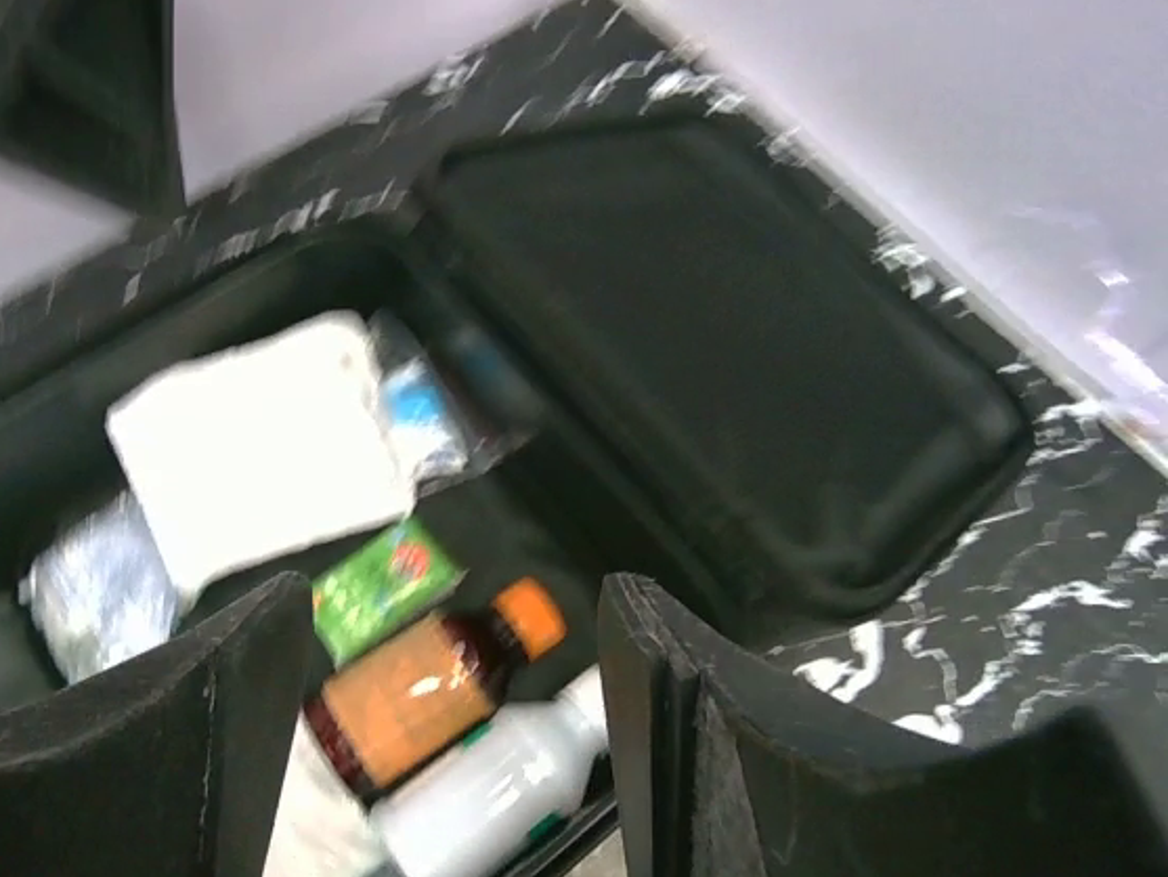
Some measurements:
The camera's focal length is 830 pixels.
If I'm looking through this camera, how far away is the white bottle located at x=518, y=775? about 28.8 centimeters
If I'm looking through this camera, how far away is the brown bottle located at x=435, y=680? about 29.9 centimeters
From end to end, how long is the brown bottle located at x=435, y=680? about 10.0 centimeters
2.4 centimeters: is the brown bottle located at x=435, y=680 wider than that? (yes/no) yes
